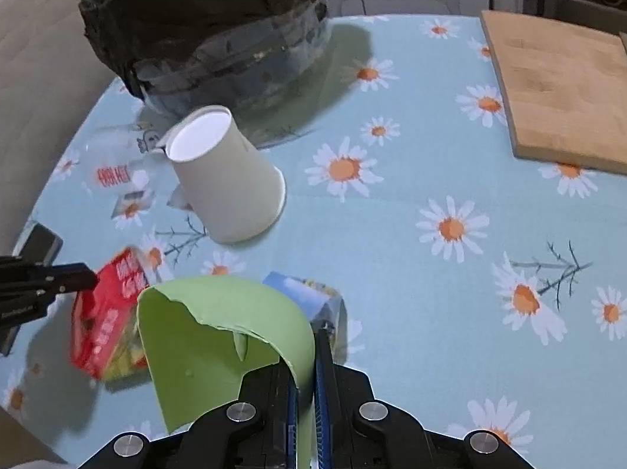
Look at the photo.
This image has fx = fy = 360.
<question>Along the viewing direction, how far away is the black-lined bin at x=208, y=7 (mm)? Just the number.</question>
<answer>224</answer>
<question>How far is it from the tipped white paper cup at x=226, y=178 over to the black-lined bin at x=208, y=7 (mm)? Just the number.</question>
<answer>139</answer>
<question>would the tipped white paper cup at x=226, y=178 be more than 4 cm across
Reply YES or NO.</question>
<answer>YES</answer>
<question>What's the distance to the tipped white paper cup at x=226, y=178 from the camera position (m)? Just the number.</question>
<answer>0.24</answer>
